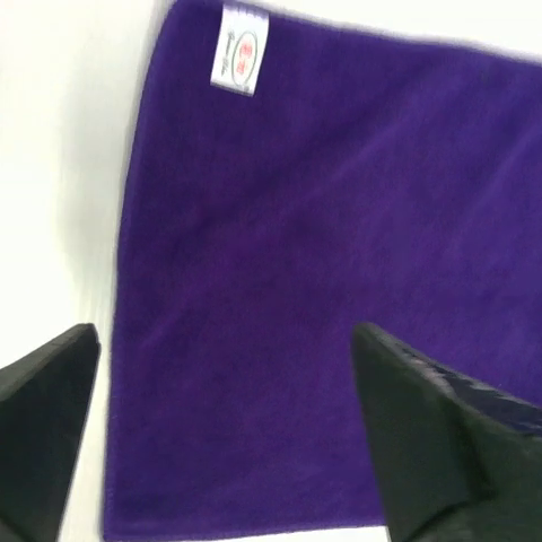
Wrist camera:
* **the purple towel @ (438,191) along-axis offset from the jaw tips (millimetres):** 131
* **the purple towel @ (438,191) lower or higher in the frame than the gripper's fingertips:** higher
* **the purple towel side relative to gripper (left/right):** right
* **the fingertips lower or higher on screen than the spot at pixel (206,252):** lower
